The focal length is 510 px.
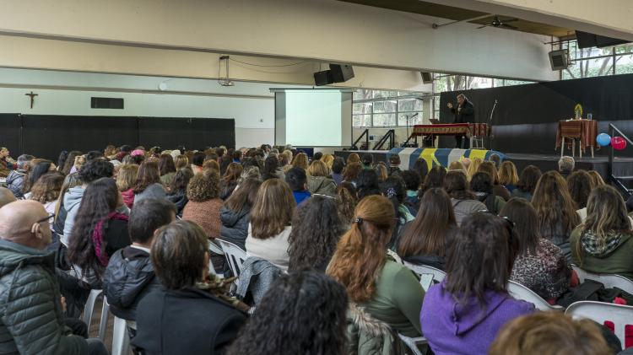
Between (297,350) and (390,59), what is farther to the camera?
(390,59)

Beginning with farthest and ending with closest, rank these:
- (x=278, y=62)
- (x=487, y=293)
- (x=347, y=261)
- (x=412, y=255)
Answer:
(x=278, y=62)
(x=412, y=255)
(x=347, y=261)
(x=487, y=293)

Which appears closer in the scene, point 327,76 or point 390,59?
point 390,59

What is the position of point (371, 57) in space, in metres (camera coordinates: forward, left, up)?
(9.48, -1.03, 2.24)

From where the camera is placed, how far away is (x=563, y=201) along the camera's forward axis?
11.8ft

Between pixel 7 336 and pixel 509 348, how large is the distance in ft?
5.94

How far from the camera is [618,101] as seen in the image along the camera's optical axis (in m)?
12.4

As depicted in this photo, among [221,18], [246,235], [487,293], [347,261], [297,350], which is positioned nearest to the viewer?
[297,350]

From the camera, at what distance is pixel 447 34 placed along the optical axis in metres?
10.7

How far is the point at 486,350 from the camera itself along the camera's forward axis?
1.68 metres

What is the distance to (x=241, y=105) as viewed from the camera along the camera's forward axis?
17797 mm

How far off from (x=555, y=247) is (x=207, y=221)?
8.30 feet

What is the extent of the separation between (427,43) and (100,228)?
8735mm

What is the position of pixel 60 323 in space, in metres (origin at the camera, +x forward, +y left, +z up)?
(2.03, 1.02, -0.58)

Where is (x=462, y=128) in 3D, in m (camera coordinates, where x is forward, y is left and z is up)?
(11.79, -3.38, 1.14)

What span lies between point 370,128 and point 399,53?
11015 mm

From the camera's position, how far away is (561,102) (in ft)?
44.3

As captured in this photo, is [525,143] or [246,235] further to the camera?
[525,143]

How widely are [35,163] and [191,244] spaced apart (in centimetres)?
534

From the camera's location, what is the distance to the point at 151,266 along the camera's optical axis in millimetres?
2264

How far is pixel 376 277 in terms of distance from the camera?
2.07 metres

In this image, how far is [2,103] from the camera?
13961mm

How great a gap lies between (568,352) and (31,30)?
7365 millimetres
